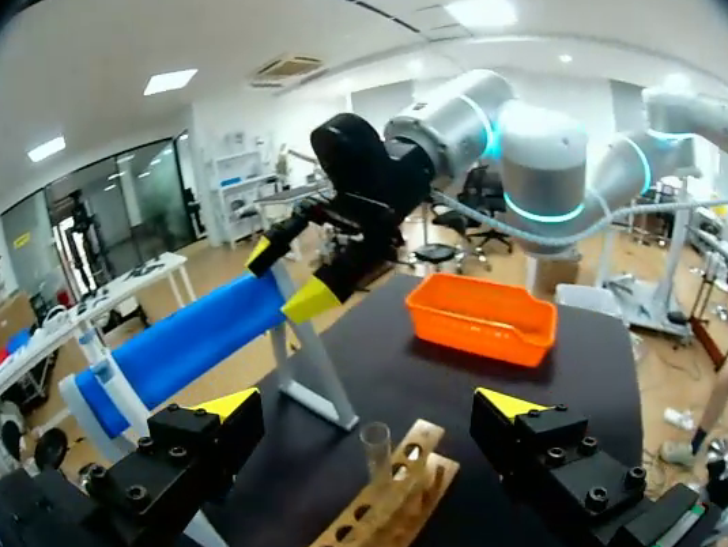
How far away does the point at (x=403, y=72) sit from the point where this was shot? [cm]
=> The point at (x=403, y=72) sits about 420.9 centimeters away.
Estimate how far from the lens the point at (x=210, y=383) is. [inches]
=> Roughly 61.3 inches.
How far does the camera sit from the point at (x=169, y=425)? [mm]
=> Around 71 millimeters.
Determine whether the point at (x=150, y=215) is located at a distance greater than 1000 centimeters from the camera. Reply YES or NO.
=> NO
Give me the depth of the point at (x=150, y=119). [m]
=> It's about 3.441 meters away.
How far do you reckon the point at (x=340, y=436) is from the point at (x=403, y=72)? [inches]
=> Estimated: 214.9 inches.
